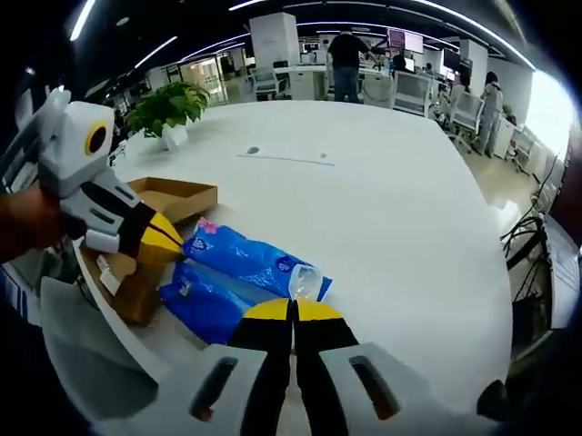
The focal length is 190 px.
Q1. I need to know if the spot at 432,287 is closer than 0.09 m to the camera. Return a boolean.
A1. False

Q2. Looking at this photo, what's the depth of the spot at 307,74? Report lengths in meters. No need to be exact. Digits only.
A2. 2.41

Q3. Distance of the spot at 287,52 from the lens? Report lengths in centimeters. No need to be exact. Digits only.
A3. 371

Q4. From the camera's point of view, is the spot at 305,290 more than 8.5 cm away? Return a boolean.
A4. True

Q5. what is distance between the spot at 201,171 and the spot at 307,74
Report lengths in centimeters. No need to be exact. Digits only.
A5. 286

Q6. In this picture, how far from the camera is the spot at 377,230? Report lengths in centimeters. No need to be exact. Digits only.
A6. 31

